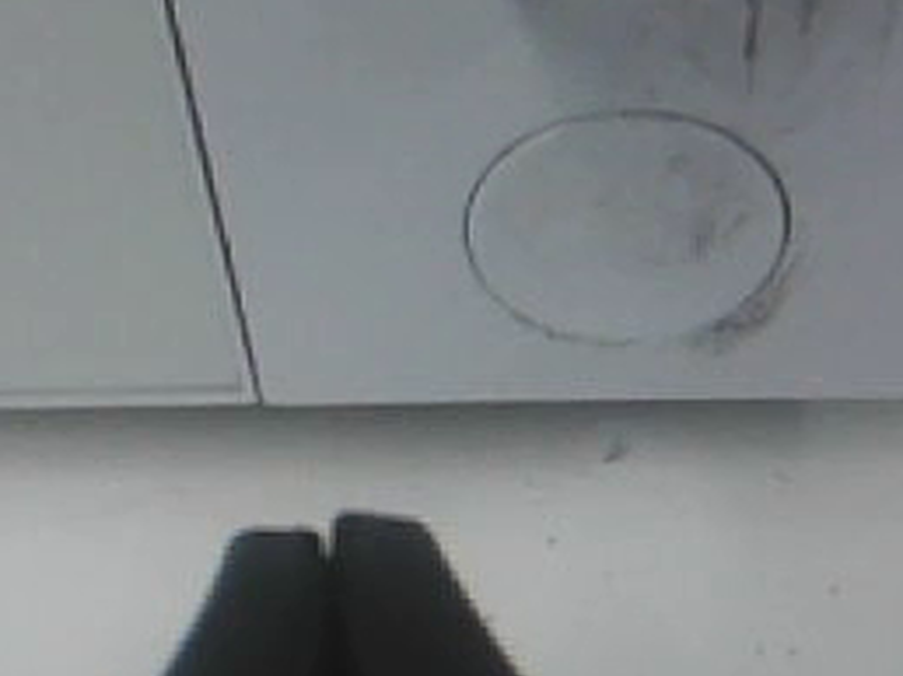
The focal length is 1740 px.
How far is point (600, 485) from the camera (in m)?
0.23
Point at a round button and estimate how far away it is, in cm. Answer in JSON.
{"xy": [624, 222], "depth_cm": 19.7}
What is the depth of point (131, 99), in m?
0.19
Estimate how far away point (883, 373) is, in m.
0.21
